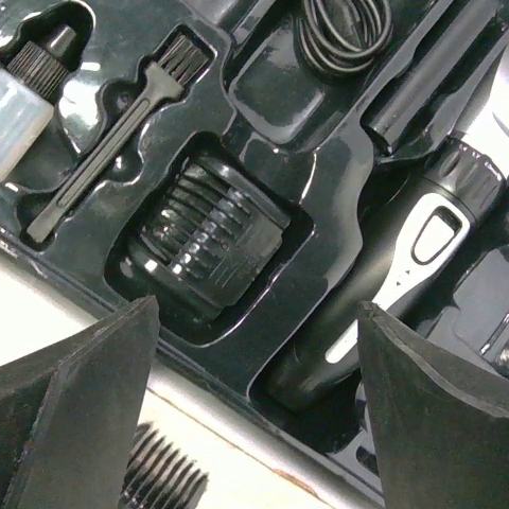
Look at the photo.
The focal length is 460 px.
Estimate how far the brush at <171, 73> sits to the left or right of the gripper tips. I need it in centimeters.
left by 3 cm
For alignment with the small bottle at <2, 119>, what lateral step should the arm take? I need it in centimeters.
left by 8 cm
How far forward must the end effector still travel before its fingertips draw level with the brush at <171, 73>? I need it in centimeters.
~6 cm
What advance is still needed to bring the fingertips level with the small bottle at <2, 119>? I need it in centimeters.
~4 cm
